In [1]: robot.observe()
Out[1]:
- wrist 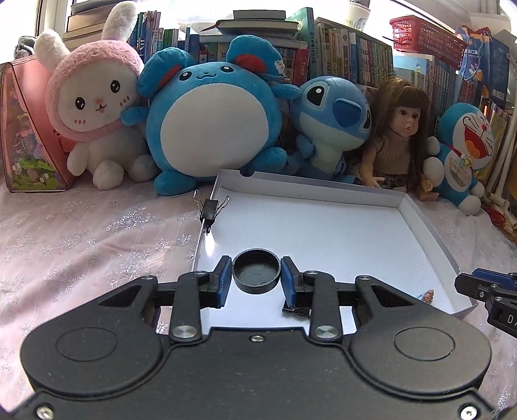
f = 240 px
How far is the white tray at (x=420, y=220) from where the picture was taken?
29.7 cm.

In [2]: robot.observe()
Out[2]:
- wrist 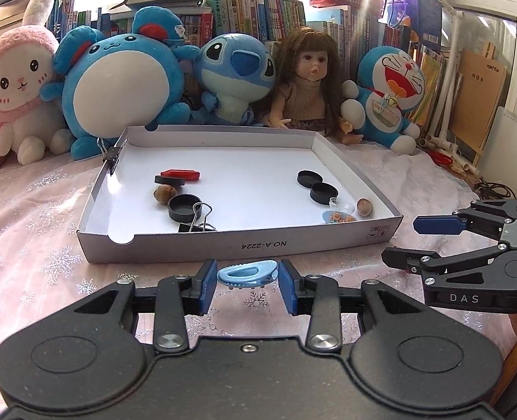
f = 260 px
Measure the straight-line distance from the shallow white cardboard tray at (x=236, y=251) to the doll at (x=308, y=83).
36.8 cm.

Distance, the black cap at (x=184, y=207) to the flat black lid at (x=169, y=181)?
3.5 cm.

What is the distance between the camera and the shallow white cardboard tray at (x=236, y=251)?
20.3 cm.

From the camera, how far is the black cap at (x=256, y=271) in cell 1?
15.3 cm.

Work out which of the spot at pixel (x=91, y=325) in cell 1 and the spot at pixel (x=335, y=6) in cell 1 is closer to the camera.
The spot at pixel (x=91, y=325) in cell 1.

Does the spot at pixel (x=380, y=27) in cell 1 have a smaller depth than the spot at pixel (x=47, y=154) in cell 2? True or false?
False.

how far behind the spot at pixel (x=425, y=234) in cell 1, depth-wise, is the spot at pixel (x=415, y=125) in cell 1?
6.6 cm.

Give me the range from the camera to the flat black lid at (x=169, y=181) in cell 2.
25.7 cm.

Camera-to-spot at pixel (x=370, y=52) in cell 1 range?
42.0 cm.

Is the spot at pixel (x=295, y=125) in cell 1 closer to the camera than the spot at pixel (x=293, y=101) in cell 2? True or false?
True.

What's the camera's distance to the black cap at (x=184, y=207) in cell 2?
24.8 cm.

